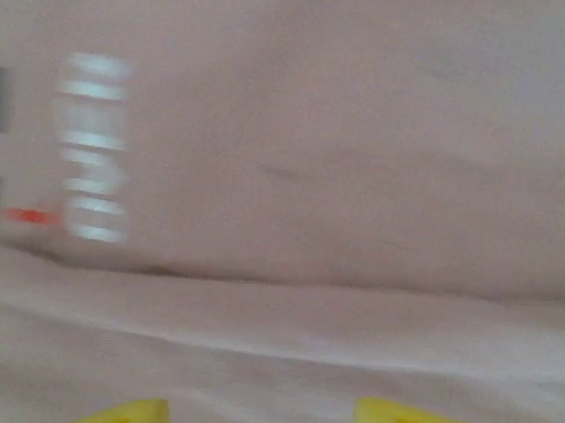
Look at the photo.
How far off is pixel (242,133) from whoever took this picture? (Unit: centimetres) Pixel (242,133) has a depth from the camera of 15.8 cm.
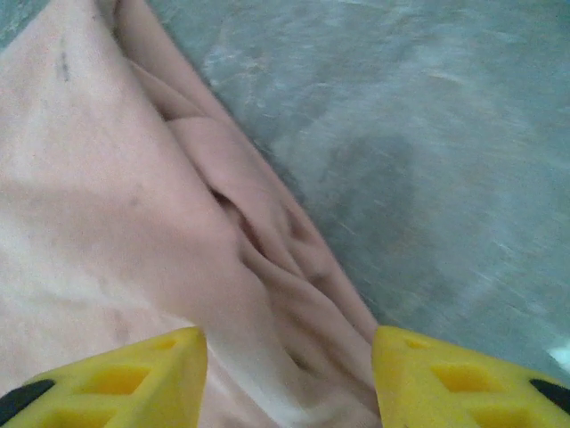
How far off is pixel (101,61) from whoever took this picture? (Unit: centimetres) Pixel (101,61) has a depth from the camera of 12.8 cm.
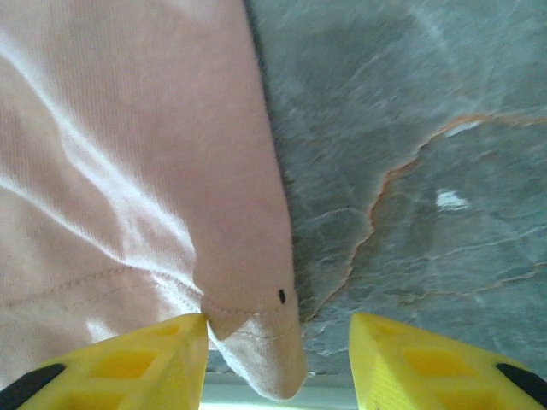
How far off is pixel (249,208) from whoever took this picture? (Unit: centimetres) Pixel (249,208) has a depth from the camera of 8.8 cm.
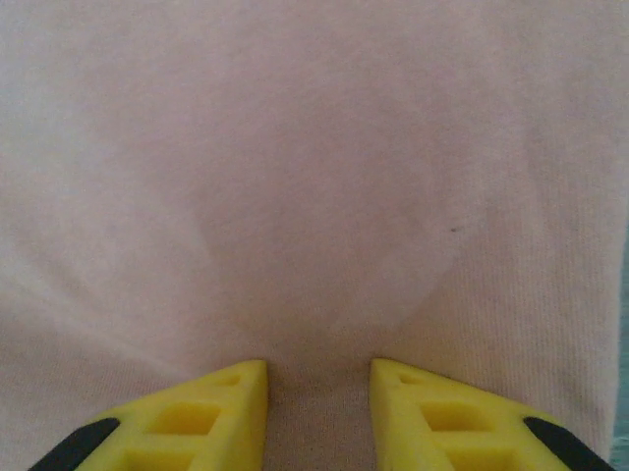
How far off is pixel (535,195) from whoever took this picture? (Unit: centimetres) Pixel (535,195) has a depth from the camera of 8.7 cm.
